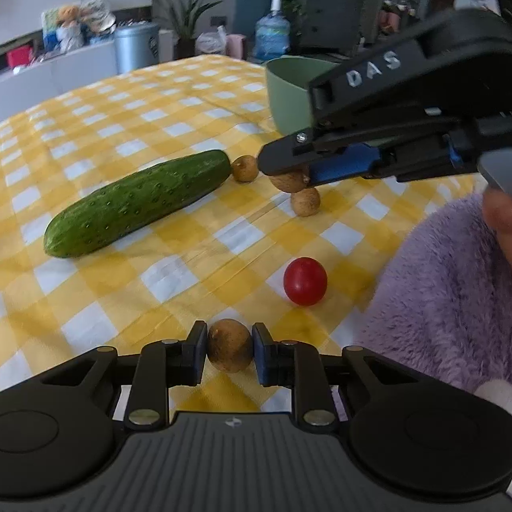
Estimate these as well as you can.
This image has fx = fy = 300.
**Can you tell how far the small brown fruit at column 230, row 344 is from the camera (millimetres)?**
Its depth is about 130 mm.

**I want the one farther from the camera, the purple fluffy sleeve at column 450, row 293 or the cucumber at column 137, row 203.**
The cucumber lies farther out.

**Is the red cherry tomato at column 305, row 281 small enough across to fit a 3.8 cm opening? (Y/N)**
Y.

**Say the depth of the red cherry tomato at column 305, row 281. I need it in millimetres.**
Around 172 mm.

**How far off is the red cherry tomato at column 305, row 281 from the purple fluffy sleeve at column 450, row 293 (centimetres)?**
roughly 8.5 cm

